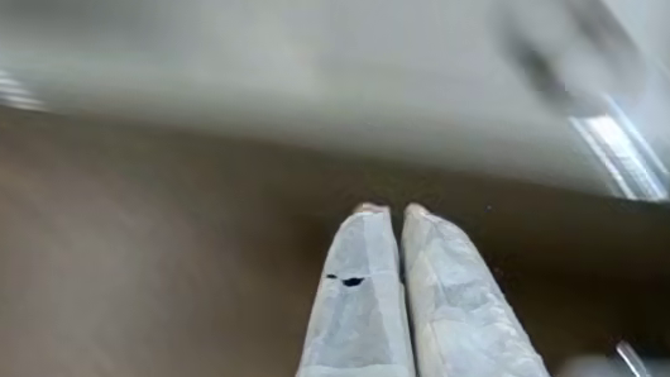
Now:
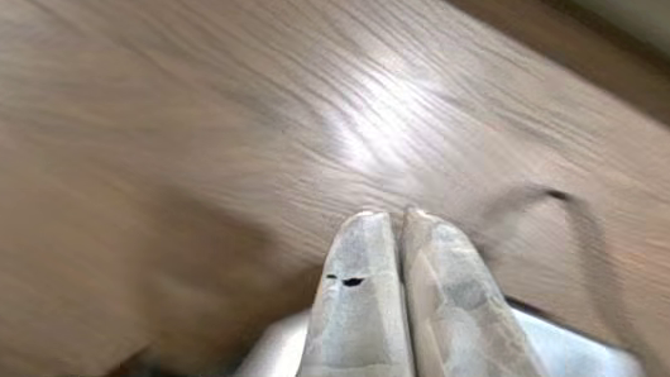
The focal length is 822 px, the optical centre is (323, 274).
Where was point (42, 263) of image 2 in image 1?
out of view
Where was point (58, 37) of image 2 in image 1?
[186, 267]
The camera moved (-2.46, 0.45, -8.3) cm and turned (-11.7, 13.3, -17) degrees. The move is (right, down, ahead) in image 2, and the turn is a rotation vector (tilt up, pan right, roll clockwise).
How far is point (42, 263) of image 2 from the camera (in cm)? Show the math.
In image 1: out of view, so can't triangulate
Depth ≈ 95.9 cm
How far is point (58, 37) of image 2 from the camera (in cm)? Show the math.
In image 1: (186, 267)
Lens distortion: small
Corrected for the turn = (186, 267) rotated by (11.7, -13.3, 17) degrees = (9, 17)
Shift in x = 9 − 58 = -49 px
Pixels from centre = 9 − 323 = -314 px
Depth = (focal length × move right − pixels from centre × move ahead) ÷ shift = (822 × (-2.46) − (-314) × (-8.3)) ÷ (-49) = (-2022.12 − 2606.2) ÷ (-49) = -4628.32 ÷ (-49) = 94.5 cm
